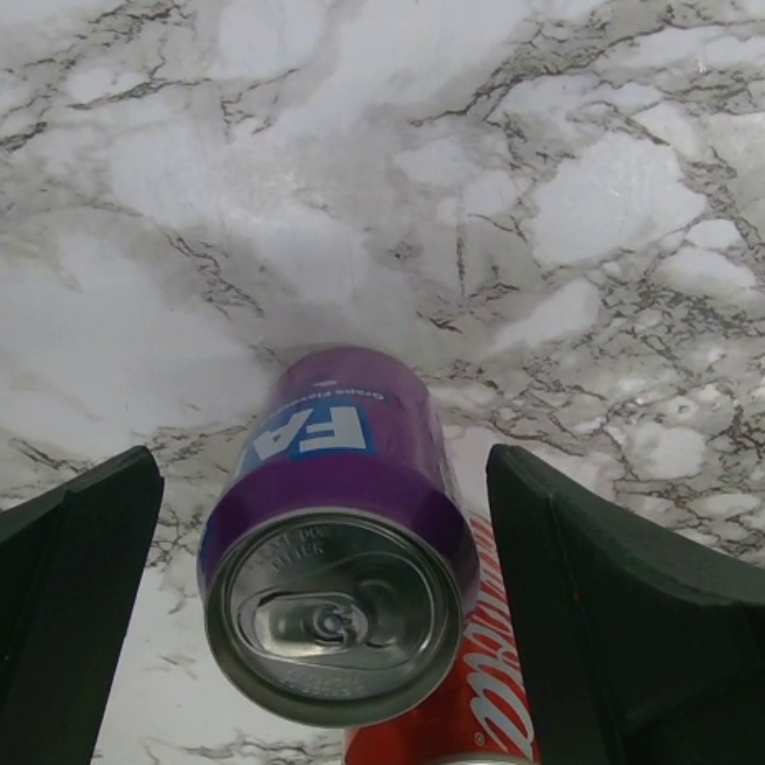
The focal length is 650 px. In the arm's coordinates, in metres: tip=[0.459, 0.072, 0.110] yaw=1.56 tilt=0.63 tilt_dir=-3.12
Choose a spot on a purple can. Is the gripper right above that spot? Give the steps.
Purple can: at (338, 566)
Spot straight below the gripper: (322, 458)
Error right in the image ≈ 0.004 m
Error up in the image ≈ -0.014 m
Image right, in the arm's axes = (cos(yaw), sin(yaw)) = (cos(1.56), sin(1.56)) = (0.011, 1.000)
Image up, in the arm's axes = (-sin(yaw), cos(yaw)) = (-1.000, 0.011)
Move = error right × image right + error up × image up = 0.004 × (0.011, 1.000) + (-0.014) × (-1.000, 0.011) = (0.014, 0.004) m
New position = tip + move = (0.459, 0.072) + (0.014, 0.004) = (0.473, 0.076) m
Length of the move = √(0.014² + 0.004²) = 0.015 m
Lined up (within 0.02 m)? 0.015 < 0.02, so yes
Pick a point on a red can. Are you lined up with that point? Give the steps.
Red can: at (474, 719)
Spot straight below the gripper: (322, 458)
Error right in the image ≈ 0.035 m
Error up in the image ≈ -0.061 m
Image right, in the arm's axes = (cos(yaw), sin(yaw)) = (cos(1.56), sin(1.56)) = (0.011, 1.000)
Image up, in the arm's axes = (-sin(yaw), cos(yaw)) = (-1.000, 0.011)
Move = error right × image right + error up × image up = 0.035 × (0.011, 1.000) + (-0.061) × (-1.000, 0.011) = (0.061, 0.034) m
New position = tip + move = (0.459, 0.072) + (0.061, 0.034) = (0.520, 0.106) m
Length of the move = √(0.061² + 0.034²) = 0.070 m
Lined up (within 0.02 m)? 0.070 ≥ 0.02, so no
